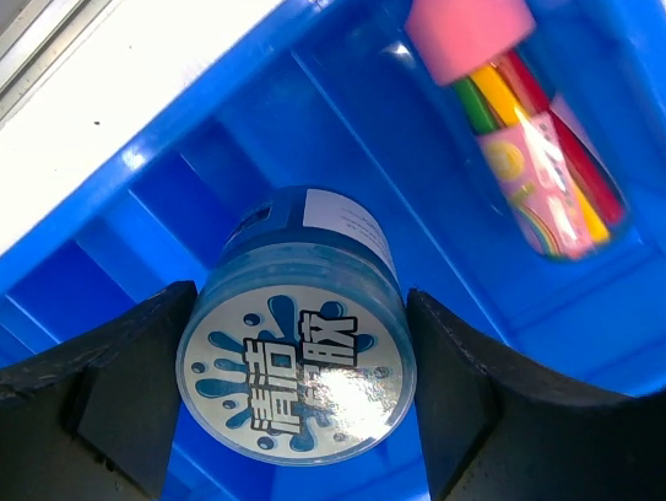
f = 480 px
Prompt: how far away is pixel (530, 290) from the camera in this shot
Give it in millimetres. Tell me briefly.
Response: It's 262 millimetres away.

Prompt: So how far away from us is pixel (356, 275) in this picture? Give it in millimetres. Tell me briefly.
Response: 120 millimetres or so.

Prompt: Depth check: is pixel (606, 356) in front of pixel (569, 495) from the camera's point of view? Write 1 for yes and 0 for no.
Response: 0

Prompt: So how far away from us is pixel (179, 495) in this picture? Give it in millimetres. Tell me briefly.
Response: It's roughly 326 millimetres from the lens.

